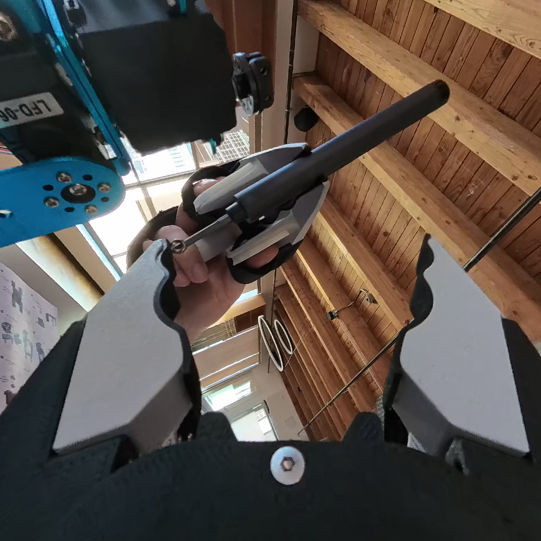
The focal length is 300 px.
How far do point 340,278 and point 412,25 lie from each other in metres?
3.190

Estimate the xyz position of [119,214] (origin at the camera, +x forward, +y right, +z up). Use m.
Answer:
(4.314, -2.042, 0.793)

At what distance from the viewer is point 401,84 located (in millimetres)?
1995

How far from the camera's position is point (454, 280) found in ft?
0.305

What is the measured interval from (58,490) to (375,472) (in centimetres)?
5.4

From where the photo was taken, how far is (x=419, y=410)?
6.4 centimetres

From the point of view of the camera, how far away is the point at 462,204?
7.196 feet

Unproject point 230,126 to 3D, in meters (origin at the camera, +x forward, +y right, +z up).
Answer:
(0.113, -0.014, 0.055)

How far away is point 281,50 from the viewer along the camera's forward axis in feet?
9.861

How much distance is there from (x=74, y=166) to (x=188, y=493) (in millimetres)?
84

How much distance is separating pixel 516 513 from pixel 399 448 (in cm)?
1.9

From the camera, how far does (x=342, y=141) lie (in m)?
0.147

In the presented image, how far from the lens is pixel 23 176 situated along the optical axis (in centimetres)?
8.3

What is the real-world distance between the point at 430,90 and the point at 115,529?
182 mm

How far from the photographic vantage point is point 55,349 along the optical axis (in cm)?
8.3

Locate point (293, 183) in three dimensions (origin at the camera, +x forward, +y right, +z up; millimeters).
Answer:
(159, 14, 48)

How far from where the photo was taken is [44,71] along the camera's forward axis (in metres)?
0.075
